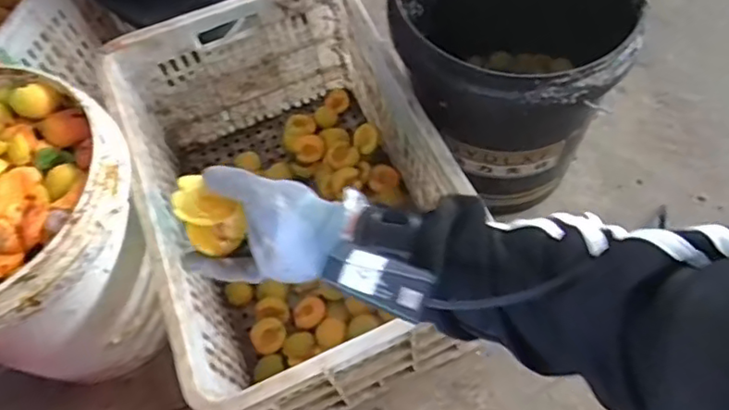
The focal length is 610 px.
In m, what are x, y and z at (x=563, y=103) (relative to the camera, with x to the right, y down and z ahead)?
(0.223, -0.114, 0.661)

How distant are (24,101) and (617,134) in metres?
0.90

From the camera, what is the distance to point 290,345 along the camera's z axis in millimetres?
874

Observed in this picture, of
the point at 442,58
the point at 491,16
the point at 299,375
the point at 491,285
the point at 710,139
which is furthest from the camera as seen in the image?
the point at 710,139

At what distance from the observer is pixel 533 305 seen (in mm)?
374

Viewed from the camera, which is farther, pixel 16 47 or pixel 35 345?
pixel 16 47

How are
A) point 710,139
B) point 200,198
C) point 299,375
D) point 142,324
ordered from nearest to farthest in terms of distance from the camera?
1. point 200,198
2. point 299,375
3. point 142,324
4. point 710,139

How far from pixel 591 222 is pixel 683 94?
915 millimetres

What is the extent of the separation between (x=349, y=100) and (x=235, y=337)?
17.28 inches

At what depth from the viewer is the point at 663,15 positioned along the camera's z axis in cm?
110.0

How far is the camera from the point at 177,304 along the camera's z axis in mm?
668

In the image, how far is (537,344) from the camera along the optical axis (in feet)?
1.26

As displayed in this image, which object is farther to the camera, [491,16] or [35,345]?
[491,16]

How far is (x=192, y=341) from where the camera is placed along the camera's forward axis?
0.66 metres

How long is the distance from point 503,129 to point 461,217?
32.9 cm

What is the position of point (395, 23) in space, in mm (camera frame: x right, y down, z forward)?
(37, -215, 708)

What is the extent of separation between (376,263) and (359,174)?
0.58 metres

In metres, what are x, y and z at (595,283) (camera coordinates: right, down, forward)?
(0.136, 0.046, 0.353)

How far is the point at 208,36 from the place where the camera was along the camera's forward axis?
2.938 feet

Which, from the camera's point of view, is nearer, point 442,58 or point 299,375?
point 299,375

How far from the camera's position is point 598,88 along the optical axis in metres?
0.67

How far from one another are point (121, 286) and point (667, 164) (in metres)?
0.87

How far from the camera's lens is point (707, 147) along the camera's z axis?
1.08 m
